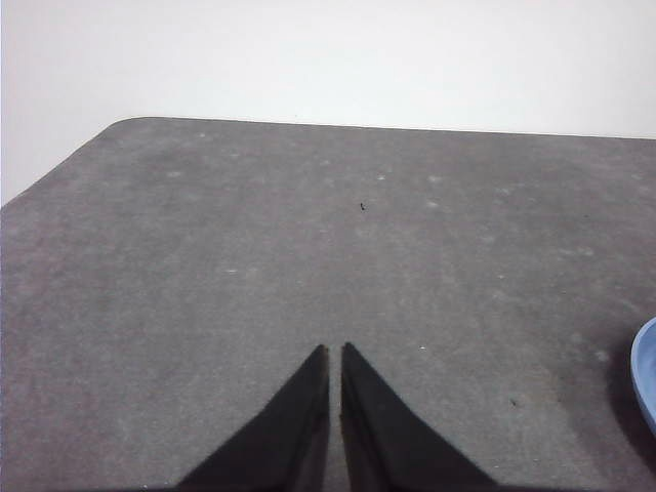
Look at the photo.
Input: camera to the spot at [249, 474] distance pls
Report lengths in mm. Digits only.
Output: 70
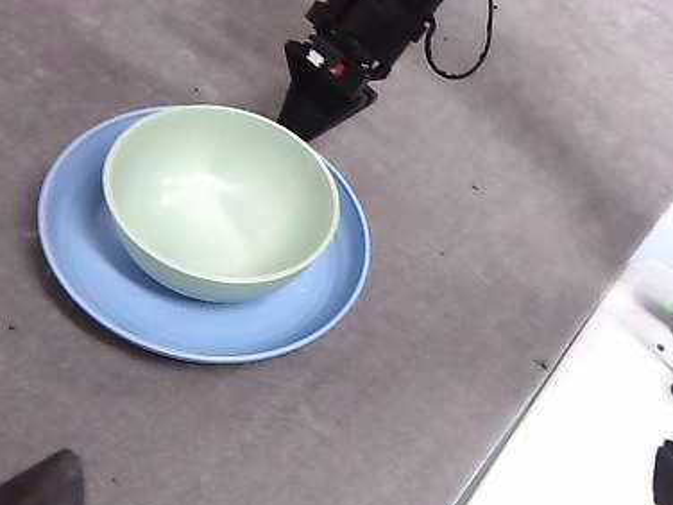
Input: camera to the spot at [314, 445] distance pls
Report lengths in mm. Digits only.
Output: 466
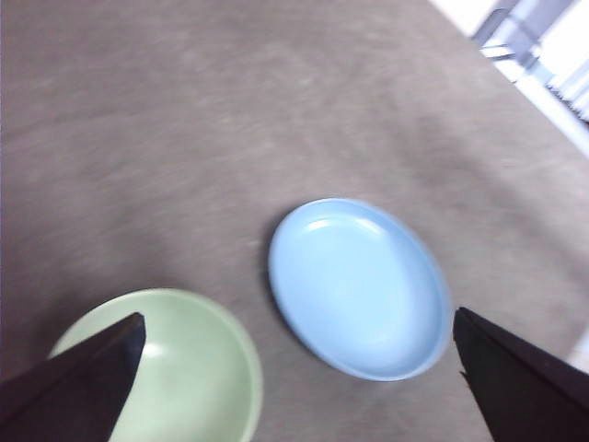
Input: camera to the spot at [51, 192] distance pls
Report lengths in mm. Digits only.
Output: 383
